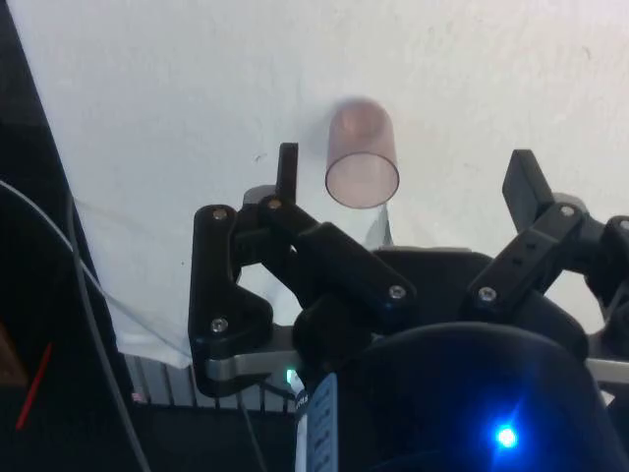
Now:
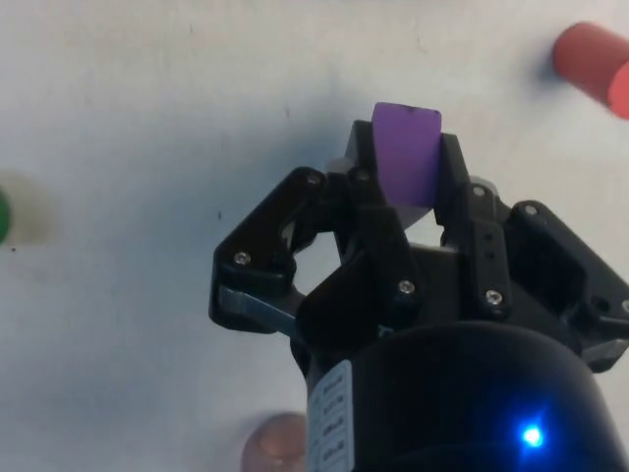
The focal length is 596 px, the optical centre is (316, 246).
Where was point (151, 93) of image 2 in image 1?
out of view
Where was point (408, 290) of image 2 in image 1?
moved
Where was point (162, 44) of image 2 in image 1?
out of view
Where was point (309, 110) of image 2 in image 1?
out of view
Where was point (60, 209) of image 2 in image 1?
out of view
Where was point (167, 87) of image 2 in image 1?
out of view
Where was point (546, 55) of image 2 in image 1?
out of view
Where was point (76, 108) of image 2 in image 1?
out of view
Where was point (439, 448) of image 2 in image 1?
on the gripper
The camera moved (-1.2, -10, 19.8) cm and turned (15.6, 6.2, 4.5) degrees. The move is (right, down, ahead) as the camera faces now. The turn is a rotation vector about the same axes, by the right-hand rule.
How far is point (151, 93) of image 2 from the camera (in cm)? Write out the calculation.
Same point in image 1: out of view, so can't triangulate
Depth ≈ 29.2 cm
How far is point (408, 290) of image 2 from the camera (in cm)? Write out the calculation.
Same point in image 1: it moved, so can't triangulate
Depth ≈ 13.8 cm
